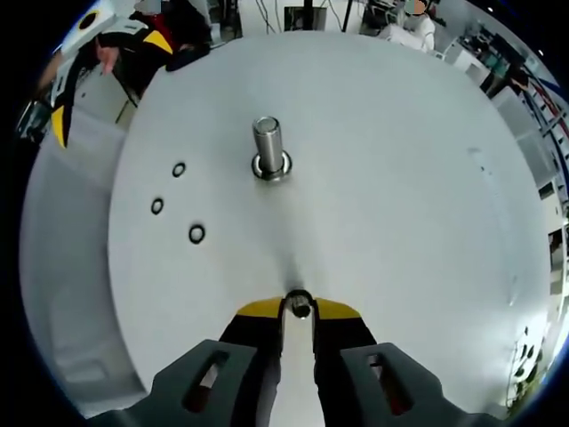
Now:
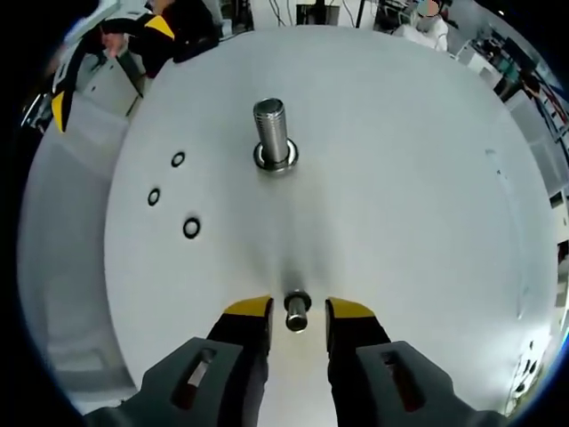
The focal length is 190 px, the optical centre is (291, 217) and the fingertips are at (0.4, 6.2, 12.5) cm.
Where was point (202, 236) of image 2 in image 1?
[207, 242]
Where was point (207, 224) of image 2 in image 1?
[211, 231]
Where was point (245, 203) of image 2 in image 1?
[245, 210]
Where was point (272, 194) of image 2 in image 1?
[269, 201]
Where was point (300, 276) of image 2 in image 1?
[298, 277]
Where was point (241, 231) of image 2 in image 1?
[243, 237]
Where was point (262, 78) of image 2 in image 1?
[256, 89]
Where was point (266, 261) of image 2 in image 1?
[266, 265]
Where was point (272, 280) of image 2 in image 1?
[273, 282]
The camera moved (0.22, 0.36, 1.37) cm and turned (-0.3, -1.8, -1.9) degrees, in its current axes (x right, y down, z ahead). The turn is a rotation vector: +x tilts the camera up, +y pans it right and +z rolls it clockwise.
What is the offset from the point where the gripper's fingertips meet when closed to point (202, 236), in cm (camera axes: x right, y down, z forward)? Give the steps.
Same point in image 1: (207, 242)
Lens distortion: small
Corrected for the turn = (207, 242) rotated by (0.3, 1.8, 1.9) degrees = (213, 238)
Disparity in x = 213 - 202 = 11 px
Pixels from centre = 213 - 291 = -78 px
Depth = (focal length * move right - pixels from centre * move ahead) / disparity = (190 * 0.22 - (-78) * 1.37) / 11 = (41.8 - (-106.86)) / 11 = 148.66 / 11 = 13.5 cm
Right of the camera: about -6.8 cm
Down from the camera: about 1.4 cm
From the fingertips = (right, down, depth) - fingertips = (-6.8, 1.4, 13.5) - (0.4, 6.2, 12.5) = (-7.2, -4.8, 1.0) cm
Would the fingertips close on that exact spot? no
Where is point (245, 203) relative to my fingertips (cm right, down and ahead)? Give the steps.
Same point in image 1: (245, 210)
Lens distortion: small
Corrected for the turn = (245, 210) rotated by (0.3, 1.8, 1.9) degrees = (252, 208)
Disparity in x = 252 - 245 = 7 px, too small to triangulate
Estimated depth: about 15.0 cm
Right of the camera = (x - centre x) * depth / focal length = (245 - 291) * 15.0 / 190 = -3.6 cm
Down from the camera = (y - centre y) * depth / focal length = (203 - 217) * 15.0 / 190 = -1.1 cm
From the fingertips = (right, down, depth) - fingertips = (-3.6, -1.1, 15.0) - (0.4, 6.2, 12.5) = (-4.0, -7.3, 2.5) cm
Would the fingertips close on that exact spot? no
